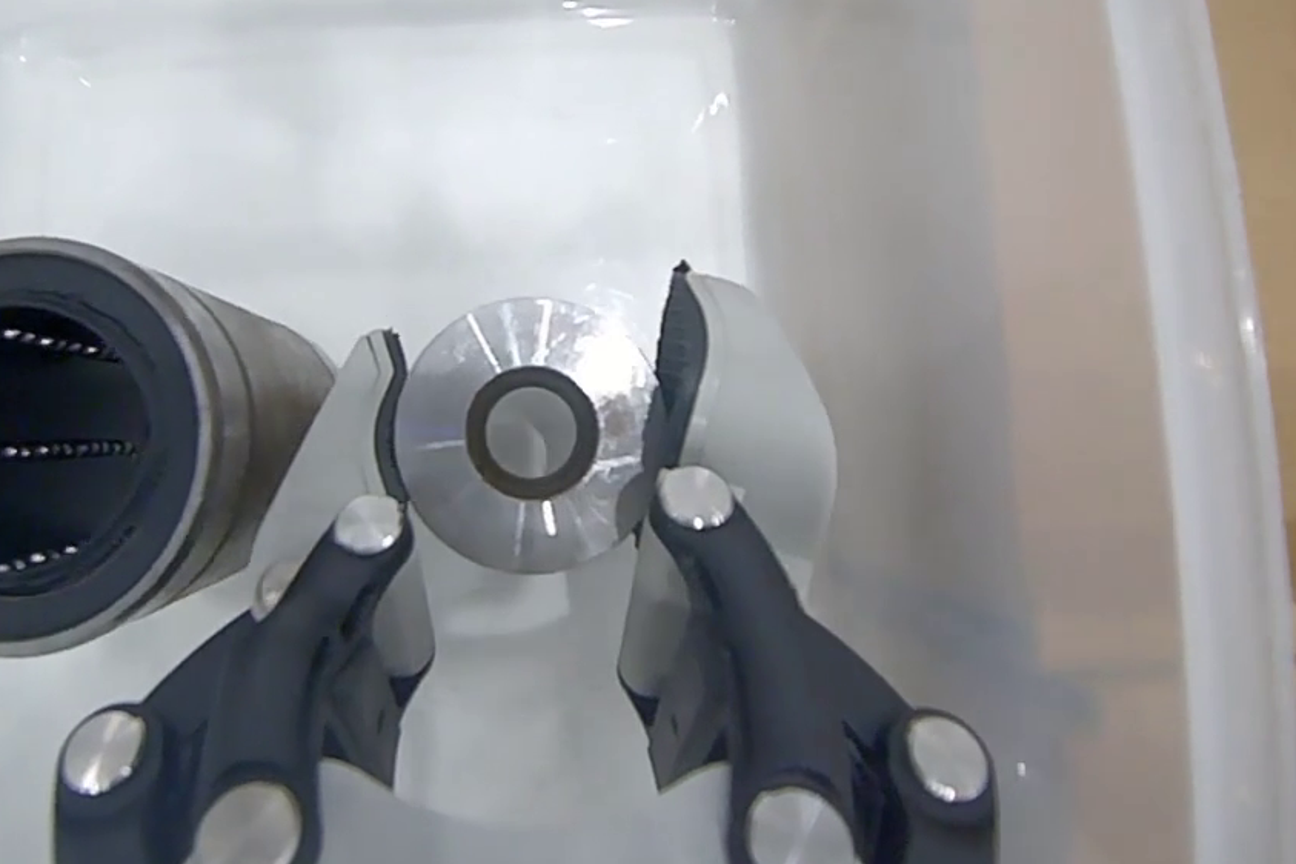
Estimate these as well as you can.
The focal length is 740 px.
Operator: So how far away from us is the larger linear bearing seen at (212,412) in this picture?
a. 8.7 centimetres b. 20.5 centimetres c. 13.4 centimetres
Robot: a
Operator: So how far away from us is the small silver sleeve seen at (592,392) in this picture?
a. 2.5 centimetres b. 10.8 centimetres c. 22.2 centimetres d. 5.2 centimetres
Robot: b
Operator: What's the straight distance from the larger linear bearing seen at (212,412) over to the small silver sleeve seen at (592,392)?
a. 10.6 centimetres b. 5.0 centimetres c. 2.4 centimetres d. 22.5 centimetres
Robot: b
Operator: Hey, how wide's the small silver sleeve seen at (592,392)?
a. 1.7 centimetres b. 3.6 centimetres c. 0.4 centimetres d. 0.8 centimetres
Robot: b
